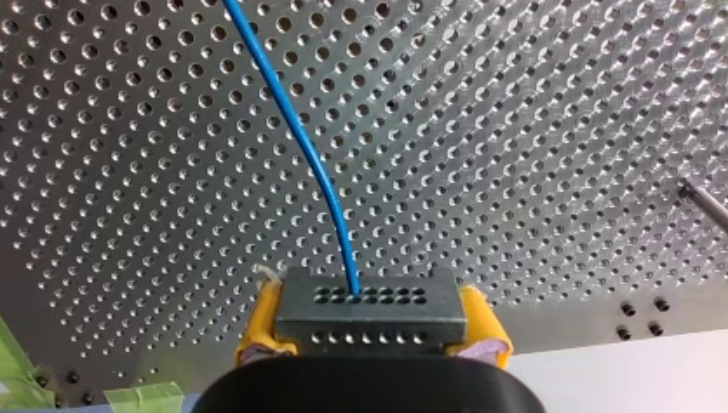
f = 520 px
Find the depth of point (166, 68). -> Approximately 334 millimetres.
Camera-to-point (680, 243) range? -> Approximately 423 millimetres.
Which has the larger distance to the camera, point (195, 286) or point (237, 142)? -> Point (195, 286).
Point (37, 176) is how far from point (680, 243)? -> Approximately 487 millimetres.
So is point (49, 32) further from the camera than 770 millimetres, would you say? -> Nope.
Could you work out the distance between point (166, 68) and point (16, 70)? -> Approximately 91 millimetres.
